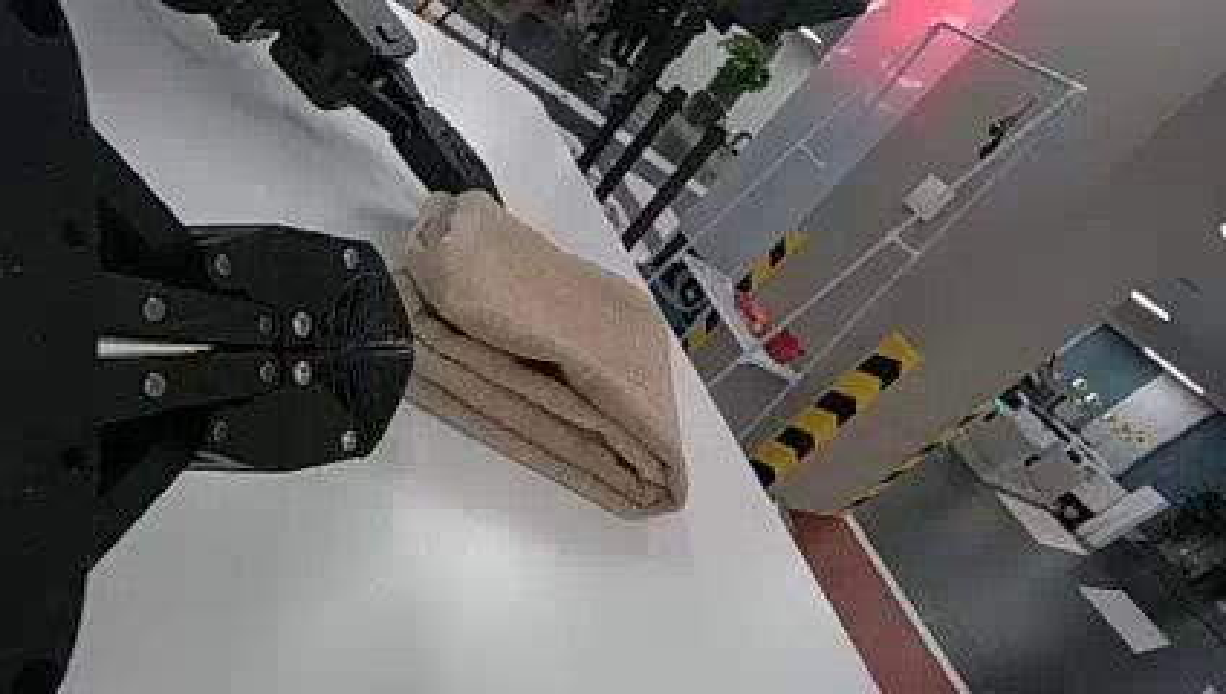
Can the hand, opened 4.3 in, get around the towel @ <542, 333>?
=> No
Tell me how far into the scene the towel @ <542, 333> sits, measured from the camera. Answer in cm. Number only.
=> 31
